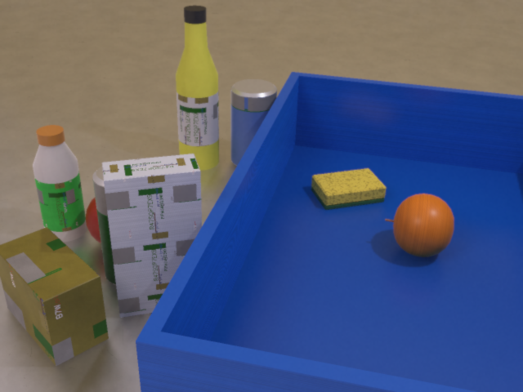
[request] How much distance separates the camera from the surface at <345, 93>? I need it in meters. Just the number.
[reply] 0.941
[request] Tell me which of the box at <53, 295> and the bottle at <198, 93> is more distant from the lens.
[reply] bottle
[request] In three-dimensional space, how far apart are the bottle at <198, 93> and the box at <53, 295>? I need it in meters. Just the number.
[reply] 0.399
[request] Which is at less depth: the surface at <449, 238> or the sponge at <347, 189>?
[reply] surface at <449, 238>
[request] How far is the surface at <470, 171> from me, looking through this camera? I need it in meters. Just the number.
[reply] 0.941
